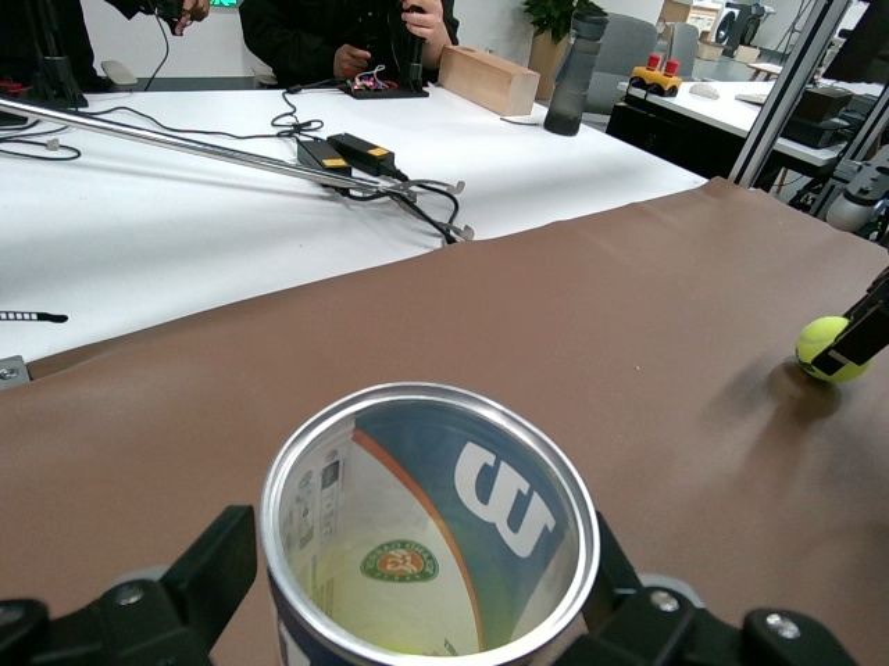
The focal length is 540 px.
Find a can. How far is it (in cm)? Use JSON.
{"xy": [429, 527], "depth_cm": 17.3}
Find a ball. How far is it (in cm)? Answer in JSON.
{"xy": [820, 343], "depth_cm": 54.6}
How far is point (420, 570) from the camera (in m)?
0.177
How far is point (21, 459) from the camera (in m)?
0.333
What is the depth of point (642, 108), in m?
1.729
